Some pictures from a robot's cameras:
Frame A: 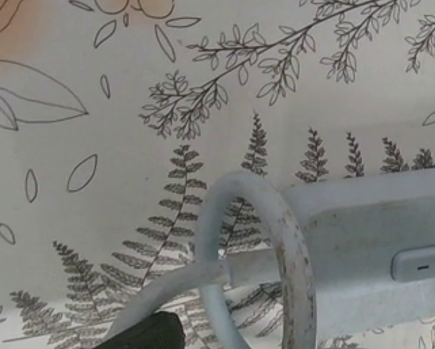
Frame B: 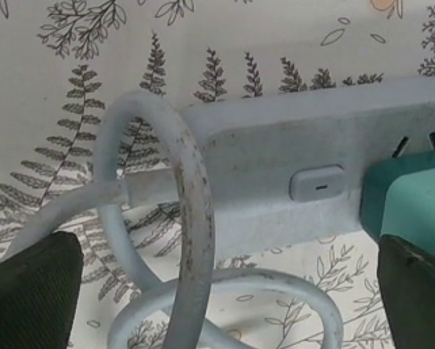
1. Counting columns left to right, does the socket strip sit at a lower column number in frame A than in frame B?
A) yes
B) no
B
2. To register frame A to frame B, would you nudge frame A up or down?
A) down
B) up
B
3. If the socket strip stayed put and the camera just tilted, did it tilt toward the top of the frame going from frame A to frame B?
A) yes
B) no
B
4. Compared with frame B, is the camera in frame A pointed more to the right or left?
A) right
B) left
B
